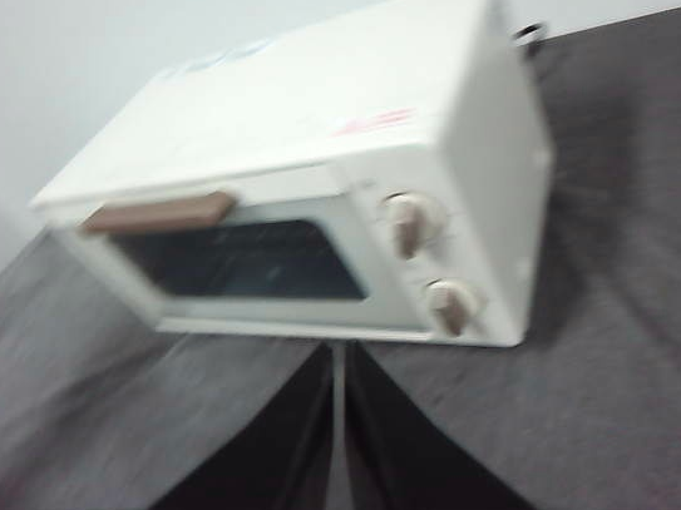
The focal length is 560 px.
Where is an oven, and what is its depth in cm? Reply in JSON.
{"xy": [315, 166], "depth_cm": 32.3}
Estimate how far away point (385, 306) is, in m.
0.407
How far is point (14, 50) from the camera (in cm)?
99.3
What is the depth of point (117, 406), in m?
0.547
